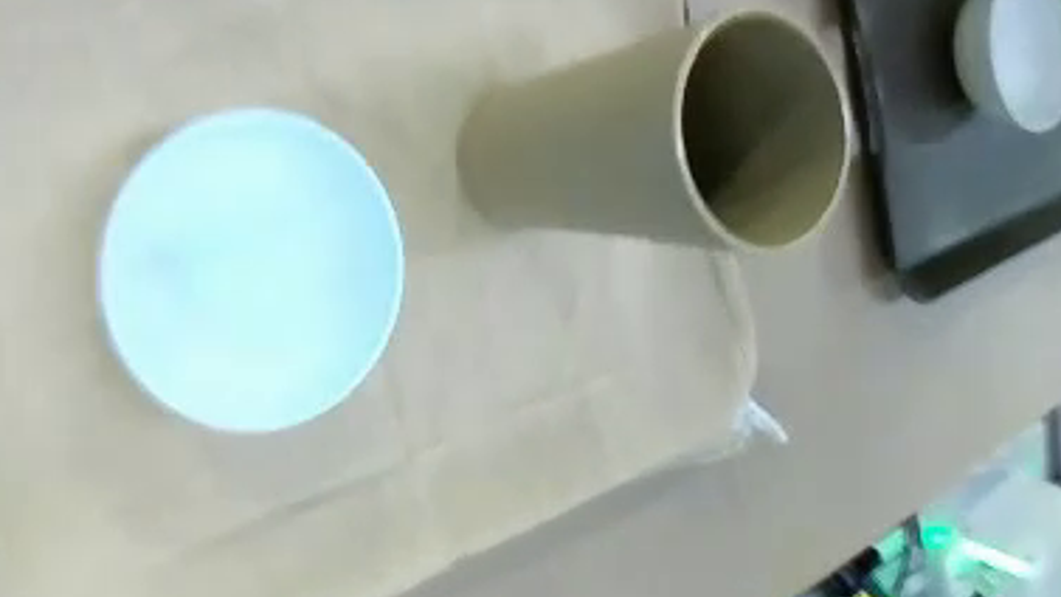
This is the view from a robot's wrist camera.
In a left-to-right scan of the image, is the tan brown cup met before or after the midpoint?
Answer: After
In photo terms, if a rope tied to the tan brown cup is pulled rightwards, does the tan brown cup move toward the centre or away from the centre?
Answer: Away from the centre
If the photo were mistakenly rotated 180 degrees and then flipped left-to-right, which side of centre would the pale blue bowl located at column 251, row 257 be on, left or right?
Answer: Left
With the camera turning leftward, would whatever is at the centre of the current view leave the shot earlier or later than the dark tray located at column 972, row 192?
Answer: Later
